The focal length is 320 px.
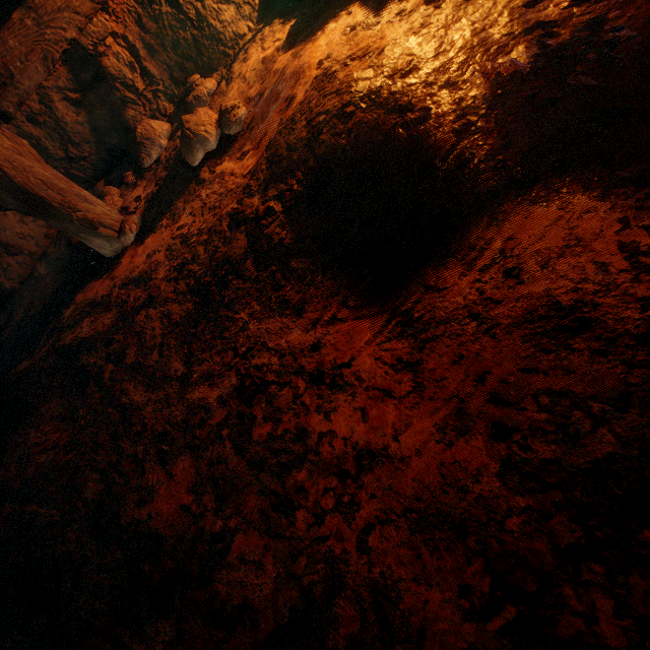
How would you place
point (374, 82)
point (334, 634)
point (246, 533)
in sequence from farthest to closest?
point (374, 82) → point (246, 533) → point (334, 634)

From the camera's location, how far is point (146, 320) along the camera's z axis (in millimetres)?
2006

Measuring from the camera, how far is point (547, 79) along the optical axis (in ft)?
3.88

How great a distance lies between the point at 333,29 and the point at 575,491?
8.23 ft

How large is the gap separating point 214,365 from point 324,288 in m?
0.67

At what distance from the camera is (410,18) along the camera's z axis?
5.51 ft

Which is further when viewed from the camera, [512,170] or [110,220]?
[110,220]

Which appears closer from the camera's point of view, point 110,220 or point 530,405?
point 530,405

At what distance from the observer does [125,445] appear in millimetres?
1581

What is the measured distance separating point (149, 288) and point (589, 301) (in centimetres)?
229

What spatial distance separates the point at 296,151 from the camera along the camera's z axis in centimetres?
180

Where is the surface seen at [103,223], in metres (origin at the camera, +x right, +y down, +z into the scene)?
(-1.65, -0.75, 2.42)

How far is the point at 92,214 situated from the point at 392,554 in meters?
2.77

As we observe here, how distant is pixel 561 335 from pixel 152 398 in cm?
177

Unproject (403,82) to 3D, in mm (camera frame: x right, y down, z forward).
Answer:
(355, -1093, 1467)

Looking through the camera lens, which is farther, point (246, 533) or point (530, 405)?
point (246, 533)

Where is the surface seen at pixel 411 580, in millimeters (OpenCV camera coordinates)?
(247, 726, 923)

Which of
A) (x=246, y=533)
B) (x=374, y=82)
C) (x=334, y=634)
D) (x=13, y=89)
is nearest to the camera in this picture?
(x=334, y=634)

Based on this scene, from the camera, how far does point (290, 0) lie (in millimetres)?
2568

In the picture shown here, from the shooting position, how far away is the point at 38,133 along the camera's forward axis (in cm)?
267

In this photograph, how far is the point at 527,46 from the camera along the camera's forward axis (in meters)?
1.27

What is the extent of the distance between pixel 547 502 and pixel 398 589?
1.57 ft

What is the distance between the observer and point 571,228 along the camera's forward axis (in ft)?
3.35
